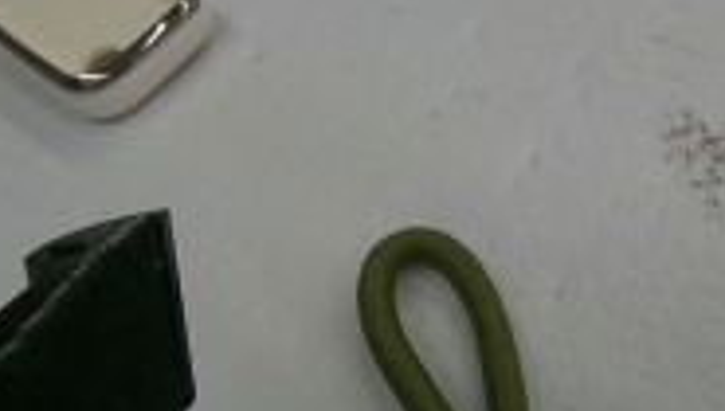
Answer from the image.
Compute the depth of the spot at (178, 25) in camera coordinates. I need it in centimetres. 22 cm from the camera.
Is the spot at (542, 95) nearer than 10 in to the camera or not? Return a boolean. True
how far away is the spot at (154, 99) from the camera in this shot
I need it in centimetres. It's about 22 cm away.
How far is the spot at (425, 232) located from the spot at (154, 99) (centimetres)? My estimate is 9 cm.
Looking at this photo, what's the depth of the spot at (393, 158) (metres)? Around 0.19 m.
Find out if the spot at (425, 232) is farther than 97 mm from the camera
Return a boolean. True
